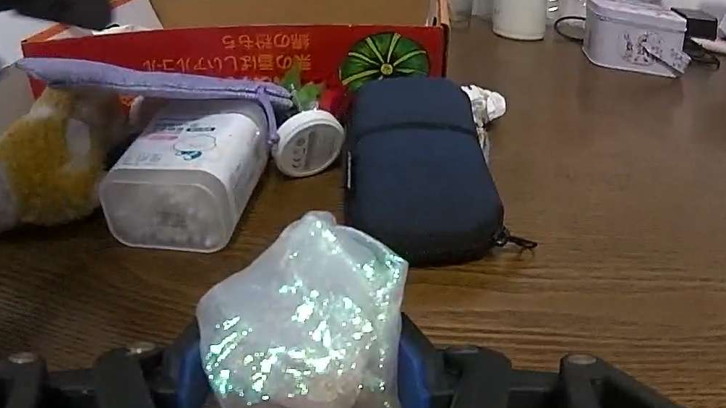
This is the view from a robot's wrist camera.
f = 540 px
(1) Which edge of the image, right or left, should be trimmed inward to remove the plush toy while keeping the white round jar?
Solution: left
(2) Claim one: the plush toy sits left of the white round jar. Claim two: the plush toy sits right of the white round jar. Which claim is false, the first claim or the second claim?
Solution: the second claim
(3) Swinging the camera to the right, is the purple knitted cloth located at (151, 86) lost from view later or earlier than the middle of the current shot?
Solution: earlier
